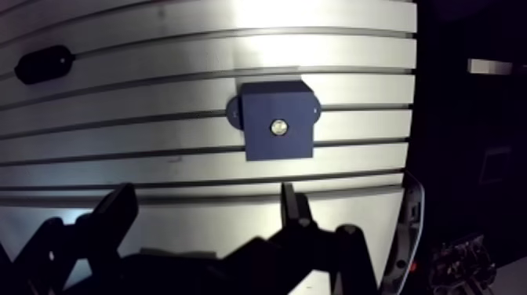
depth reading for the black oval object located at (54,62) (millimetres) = 320
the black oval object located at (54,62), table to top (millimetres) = 19
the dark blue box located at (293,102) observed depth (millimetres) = 307
